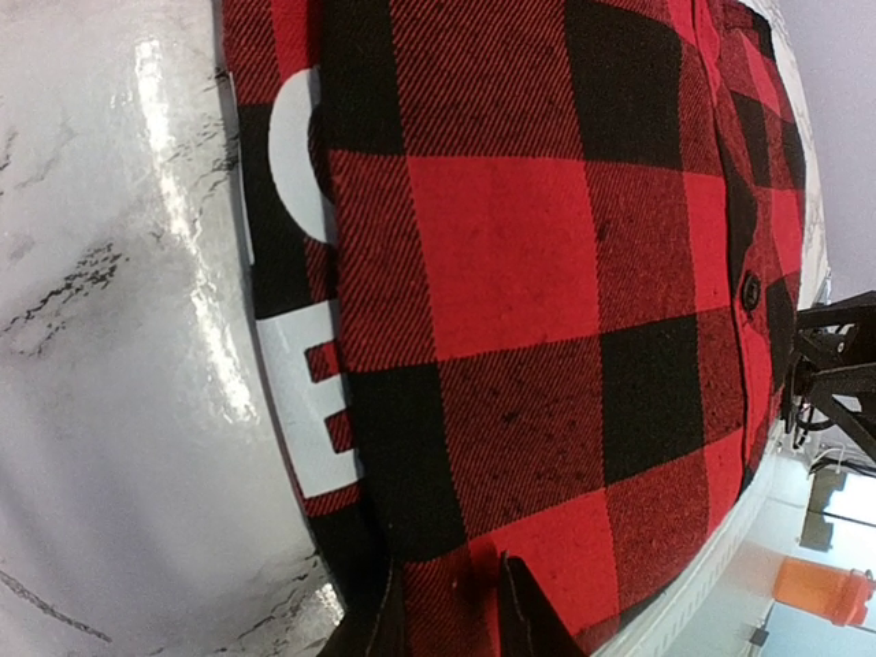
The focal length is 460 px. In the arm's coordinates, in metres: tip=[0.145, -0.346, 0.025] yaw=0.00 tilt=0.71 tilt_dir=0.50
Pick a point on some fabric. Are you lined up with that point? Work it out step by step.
Fabric: pixel (567, 192)
Going straight down, the gripper lands at: (451, 577)
Gap right in the picture ≈ 0.027 m
Gap up in the picture ≈ 0.082 m
Picture right, in the arm's axes = (cos(yaw), sin(yaw)) = (cos(0.00), sin(0.00)) = (1.000, 0.000)
Picture up, in the arm's axes = (-sin(yaw), cos(yaw)) = (0.000, 1.000)
Move = gap right × picture right + gap up × picture up = 0.027 × (1.000, 0.000) + 0.082 × (0.000, 1.000) = (0.027, 0.082) m
Goal = tip + move = (0.145, -0.346) + (0.027, 0.082) = (0.172, -0.264) m
Length of the move = √(0.027² + 0.082²) = 0.086 m
Lined up (within 0.02 m)? 0.086 ≥ 0.02, so no
